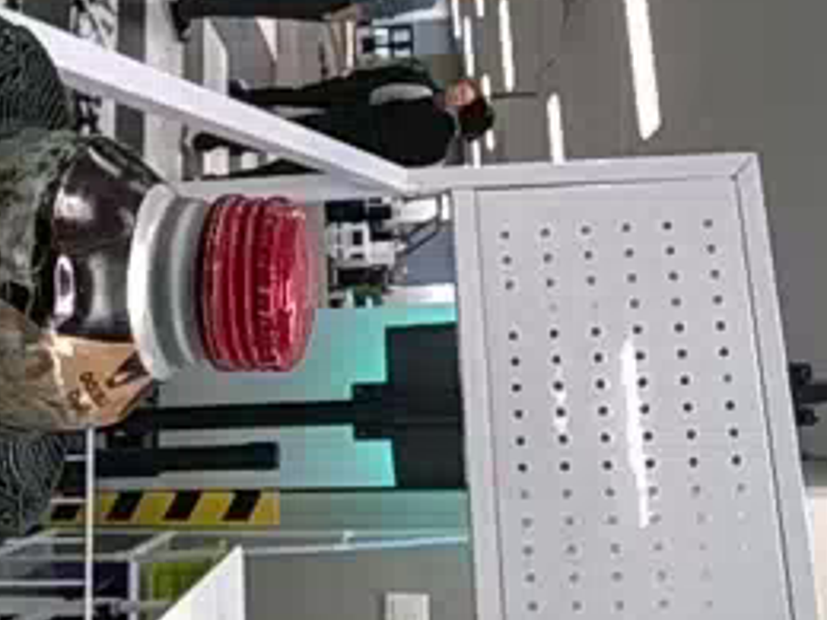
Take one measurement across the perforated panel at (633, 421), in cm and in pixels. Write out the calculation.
Physical size ≈ 19.1 cm
Opposite edges: (464, 434), (791, 409)
Size in the image = √((791 − 464)² + (434 − 409)²) = 328 px
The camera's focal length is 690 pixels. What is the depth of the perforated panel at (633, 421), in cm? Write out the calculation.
Depth = focal length × physical size ÷ size in the image = 690 × 19.1 ÷ 328 = 40.2 cm
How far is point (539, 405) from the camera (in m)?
0.415
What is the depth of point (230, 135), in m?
0.328
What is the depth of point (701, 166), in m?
0.429
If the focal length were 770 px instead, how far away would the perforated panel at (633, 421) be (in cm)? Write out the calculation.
Depth = focal length × physical size ÷ size in the image = 770 × 19.1 ÷ 328 = 44.8 cm
